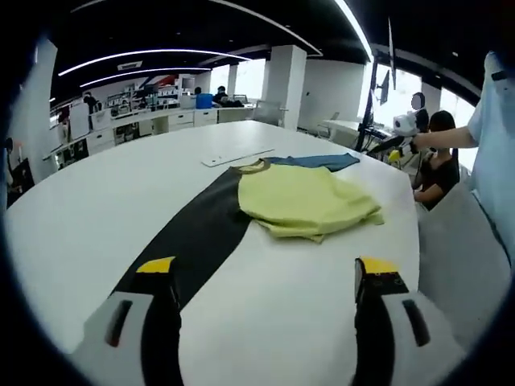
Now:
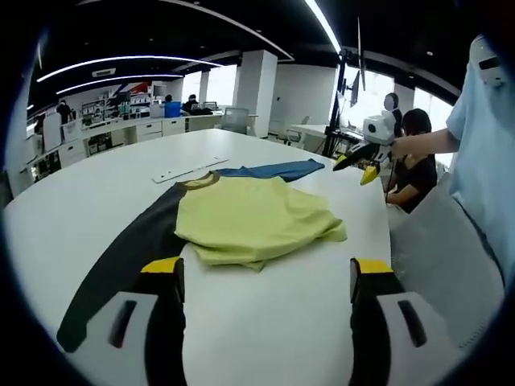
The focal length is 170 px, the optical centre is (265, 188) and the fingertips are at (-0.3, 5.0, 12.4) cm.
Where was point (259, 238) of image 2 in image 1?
[317, 215]
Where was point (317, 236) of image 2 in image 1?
[363, 217]
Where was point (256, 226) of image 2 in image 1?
[312, 206]
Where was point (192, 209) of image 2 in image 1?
[251, 190]
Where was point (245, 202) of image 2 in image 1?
[299, 186]
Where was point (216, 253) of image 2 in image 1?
[282, 227]
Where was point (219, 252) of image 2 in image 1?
[284, 226]
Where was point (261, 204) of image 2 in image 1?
[313, 189]
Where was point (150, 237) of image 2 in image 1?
[215, 213]
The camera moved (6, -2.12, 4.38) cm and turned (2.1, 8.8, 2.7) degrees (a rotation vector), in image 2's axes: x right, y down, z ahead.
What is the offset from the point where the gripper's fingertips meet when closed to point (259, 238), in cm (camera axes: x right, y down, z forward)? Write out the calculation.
In image 1: (317, 215)
Lens distortion: too large to triangulate
Depth ~ 25.2 cm
Right of the camera ~ -1.0 cm
Down from the camera ~ 7.6 cm
From the fingertips = (right, down, depth) - fingertips = (-1.0, 7.6, 25.2) - (-0.3, 5.0, 12.4) = (-0.7, 2.6, 12.8) cm
Between the fingers? no
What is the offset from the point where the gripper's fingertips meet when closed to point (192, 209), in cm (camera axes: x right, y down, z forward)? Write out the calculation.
In image 1: (251, 190)
Lens distortion: too large to triangulate
Depth ~ 31.1 cm
Right of the camera ~ -14.3 cm
Down from the camera ~ 4.1 cm
From the fingertips = (right, down, depth) - fingertips = (-14.3, 4.1, 31.1) - (-0.3, 5.0, 12.4) = (-14.0, -0.9, 18.7) cm
Between the fingers? no
